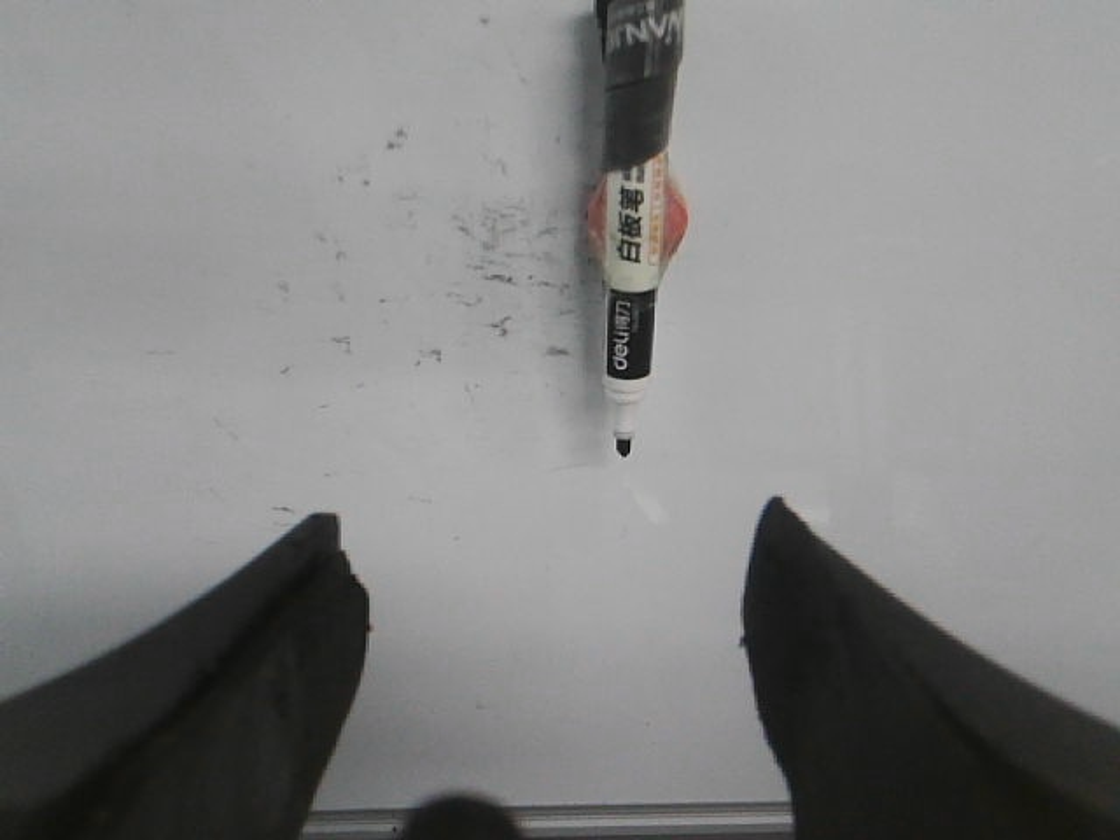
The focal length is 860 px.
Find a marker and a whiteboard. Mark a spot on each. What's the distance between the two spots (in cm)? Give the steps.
Marker: pixel (636, 210), depth: about 22.5 cm
Whiteboard: pixel (301, 280), depth: about 26.3 cm
Offset across the image: about 10.0 cm
Depth offset = 26.3 - 22.5 = 3.8 cm
Distance = sqrt(offset across the image^2 + depth offset^2) = sqrt(10.0^2 + 3.8^2) = 10.7 cm
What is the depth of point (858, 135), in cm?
25.0
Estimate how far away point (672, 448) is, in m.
0.29
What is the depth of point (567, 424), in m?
0.29
